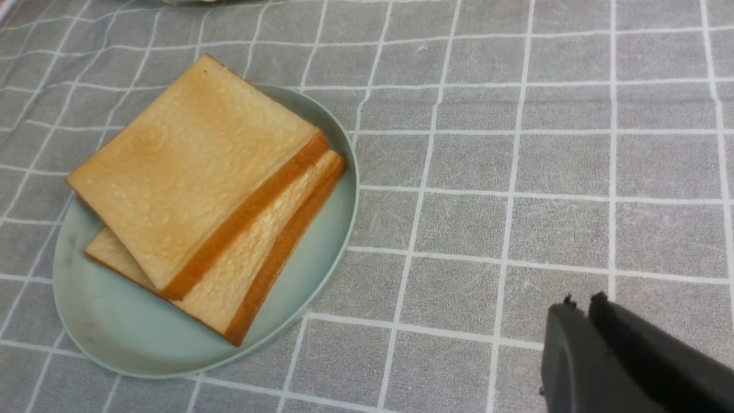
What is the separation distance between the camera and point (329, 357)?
0.846ft

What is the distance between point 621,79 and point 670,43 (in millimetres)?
37

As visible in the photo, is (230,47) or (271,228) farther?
(230,47)

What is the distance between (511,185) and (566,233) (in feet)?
0.129

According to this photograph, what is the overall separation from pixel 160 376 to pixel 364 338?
0.340 feet

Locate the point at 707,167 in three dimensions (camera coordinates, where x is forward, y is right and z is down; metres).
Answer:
(0.255, 0.161, -0.024)

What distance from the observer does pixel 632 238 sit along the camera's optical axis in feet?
0.816

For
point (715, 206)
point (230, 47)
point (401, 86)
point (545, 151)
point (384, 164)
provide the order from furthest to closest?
1. point (230, 47)
2. point (401, 86)
3. point (384, 164)
4. point (545, 151)
5. point (715, 206)

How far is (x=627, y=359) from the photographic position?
8.9 cm

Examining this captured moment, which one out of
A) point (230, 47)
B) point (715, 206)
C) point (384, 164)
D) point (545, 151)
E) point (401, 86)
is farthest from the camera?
point (230, 47)

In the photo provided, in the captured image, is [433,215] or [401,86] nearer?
[433,215]

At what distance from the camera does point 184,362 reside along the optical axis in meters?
0.273

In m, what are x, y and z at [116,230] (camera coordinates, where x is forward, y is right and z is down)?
(0.286, -0.143, 0.008)

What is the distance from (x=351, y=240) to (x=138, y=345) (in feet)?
0.425

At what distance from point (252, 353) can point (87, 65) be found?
11.97 inches

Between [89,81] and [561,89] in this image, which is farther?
[89,81]

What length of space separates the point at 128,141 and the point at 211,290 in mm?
116

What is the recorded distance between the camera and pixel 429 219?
0.281 meters

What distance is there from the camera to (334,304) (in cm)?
27.1

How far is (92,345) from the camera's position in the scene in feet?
0.927

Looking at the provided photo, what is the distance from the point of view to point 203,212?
279 millimetres

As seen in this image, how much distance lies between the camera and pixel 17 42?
0.474 metres

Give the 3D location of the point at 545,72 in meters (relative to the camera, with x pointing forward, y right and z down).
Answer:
(0.311, 0.100, -0.086)
